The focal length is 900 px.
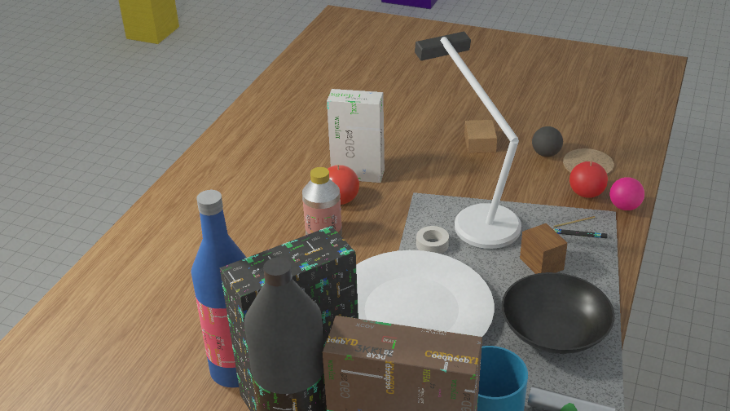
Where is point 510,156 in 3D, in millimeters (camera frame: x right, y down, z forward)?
(219, -74, 1357)

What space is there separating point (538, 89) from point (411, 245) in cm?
58.1

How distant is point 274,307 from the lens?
0.984 meters

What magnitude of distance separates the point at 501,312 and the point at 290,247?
39.0 centimetres

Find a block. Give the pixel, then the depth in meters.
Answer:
[543, 249], 1.381 meters

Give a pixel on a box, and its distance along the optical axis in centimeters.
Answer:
[357,132], 157.3 centimeters

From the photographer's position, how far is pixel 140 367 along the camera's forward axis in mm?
1286

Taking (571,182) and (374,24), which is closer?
(571,182)

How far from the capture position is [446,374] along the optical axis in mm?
977

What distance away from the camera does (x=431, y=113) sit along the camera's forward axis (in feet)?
5.959

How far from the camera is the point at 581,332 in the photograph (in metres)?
1.310

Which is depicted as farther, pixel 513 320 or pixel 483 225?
pixel 483 225

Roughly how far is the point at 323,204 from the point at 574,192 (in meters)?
0.452

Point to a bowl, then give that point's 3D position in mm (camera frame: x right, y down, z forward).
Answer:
[557,312], at (287, 160, 1344)

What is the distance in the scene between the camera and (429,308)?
1358 millimetres

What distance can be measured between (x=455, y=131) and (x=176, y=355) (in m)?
0.735

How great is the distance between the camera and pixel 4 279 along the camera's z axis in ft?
8.379

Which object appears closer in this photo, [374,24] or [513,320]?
[513,320]

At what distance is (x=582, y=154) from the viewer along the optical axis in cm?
167.9

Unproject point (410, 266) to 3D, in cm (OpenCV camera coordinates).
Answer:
(7.2, 9.6, 142.7)
